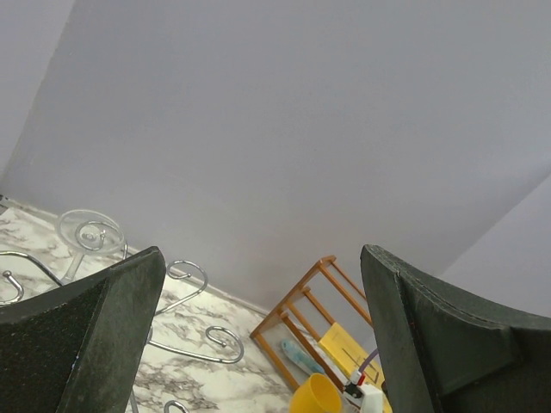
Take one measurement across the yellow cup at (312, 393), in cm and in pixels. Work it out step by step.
True size ≈ 9.0 cm
Edges: (295, 393), (337, 393)
Apparent size = 337 - 295 = 42 px
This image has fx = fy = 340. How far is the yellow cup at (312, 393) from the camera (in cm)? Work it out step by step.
Distance from the camera = focal length · true size / apparent size = 340 · 9.0 / 42 = 72.9 cm
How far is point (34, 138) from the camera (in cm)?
72.4
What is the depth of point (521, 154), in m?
0.922
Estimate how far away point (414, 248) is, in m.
1.042
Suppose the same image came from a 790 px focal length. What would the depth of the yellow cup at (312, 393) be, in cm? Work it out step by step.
Distance from the camera = focal length · true size / apparent size = 790 · 9.0 / 42 = 169.3 cm
